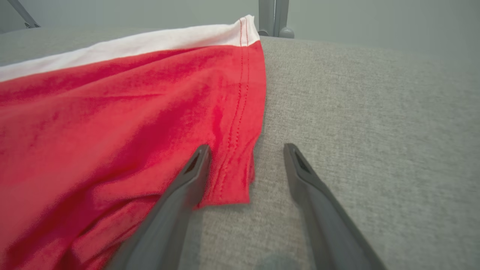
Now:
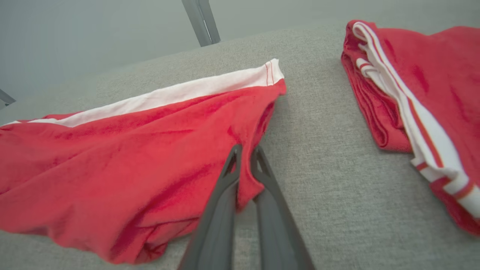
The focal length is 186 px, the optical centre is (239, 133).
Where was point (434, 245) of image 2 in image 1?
out of view
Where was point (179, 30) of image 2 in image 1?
out of view
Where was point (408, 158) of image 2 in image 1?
out of view
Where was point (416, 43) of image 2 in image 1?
out of view
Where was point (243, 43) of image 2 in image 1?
[368, 66]
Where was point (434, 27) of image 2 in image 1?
out of view
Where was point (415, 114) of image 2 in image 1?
out of view
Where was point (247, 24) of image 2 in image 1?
[330, 16]
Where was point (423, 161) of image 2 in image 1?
out of view
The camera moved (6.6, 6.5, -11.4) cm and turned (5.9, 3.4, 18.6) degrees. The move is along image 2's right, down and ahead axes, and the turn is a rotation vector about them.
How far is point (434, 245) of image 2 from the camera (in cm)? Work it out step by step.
Match in image 1: out of view, so can't triangulate
Estimated depth ≈ 9.1 cm
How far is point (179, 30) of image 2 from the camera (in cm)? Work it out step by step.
Match in image 1: out of view, so can't triangulate
Estimated depth ≈ 56.4 cm
